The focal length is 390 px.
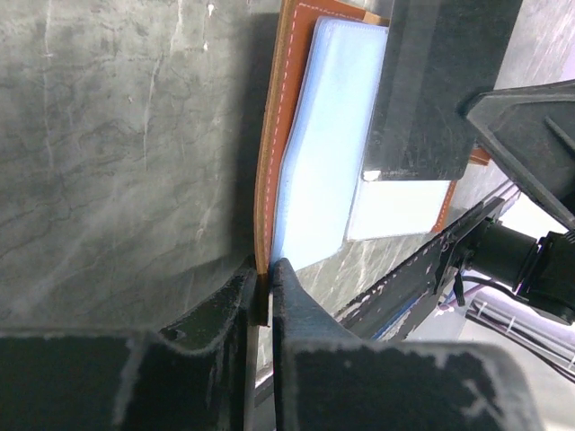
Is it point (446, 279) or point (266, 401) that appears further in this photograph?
point (446, 279)

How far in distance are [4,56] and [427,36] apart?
13.9 centimetres

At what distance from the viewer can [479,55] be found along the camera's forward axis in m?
0.16

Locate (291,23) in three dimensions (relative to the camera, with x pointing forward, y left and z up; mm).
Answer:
(111, -1, 55)

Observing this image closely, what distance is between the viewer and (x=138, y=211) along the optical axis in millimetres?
107

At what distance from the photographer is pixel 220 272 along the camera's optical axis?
0.473 feet

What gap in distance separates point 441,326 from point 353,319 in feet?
1.24

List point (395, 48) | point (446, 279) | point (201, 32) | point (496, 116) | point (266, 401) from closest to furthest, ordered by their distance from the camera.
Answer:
1. point (201, 32)
2. point (395, 48)
3. point (496, 116)
4. point (266, 401)
5. point (446, 279)

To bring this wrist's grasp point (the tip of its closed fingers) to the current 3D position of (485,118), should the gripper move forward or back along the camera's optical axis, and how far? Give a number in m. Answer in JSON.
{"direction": "forward", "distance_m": 0.021}

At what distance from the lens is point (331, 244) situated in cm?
17.0

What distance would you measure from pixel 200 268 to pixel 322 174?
0.185 feet

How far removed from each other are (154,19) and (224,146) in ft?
0.14

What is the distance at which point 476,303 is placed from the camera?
76.1 cm

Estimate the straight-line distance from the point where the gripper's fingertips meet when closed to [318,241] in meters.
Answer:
0.03

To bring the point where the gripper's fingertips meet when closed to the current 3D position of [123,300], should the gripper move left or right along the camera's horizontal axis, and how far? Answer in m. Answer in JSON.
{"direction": "left", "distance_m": 0.042}

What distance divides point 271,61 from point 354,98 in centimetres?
3.5

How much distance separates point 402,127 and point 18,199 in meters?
0.14

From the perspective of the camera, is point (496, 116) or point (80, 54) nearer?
point (80, 54)

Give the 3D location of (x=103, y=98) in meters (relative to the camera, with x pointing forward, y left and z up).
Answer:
(0.088, 0.042, 0.027)

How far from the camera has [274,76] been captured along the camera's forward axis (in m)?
0.12

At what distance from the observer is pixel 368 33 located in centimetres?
13.2

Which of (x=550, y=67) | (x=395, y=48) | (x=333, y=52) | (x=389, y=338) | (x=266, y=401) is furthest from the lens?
(x=550, y=67)

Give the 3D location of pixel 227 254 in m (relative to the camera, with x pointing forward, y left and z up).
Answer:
(0.143, 0.022, -0.014)

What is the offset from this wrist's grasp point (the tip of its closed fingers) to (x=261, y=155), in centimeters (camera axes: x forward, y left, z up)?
(-2.3, 0.1, 3.8)

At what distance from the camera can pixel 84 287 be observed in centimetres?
10.3

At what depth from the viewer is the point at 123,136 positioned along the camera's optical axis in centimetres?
9.5
